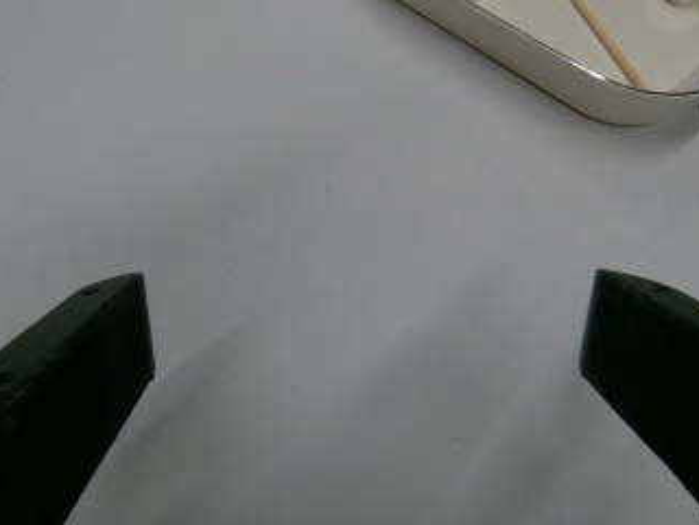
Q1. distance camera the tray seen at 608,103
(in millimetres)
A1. 161 mm.

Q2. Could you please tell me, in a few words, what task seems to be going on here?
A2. Unclear; the open gripper holds nothing

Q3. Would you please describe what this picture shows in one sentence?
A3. Two dark gripper fingers are held apart over a plain, pale surface, with part of a cream-coloured, dark-rimmed tray holding a thin wooden stick at the top right.

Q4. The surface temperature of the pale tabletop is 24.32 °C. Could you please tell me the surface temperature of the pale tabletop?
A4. The surface temperature of the pale tabletop is 24.32 °C.

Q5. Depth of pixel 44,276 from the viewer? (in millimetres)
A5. 121 mm.

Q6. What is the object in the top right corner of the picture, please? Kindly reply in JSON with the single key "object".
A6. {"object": "tray"}

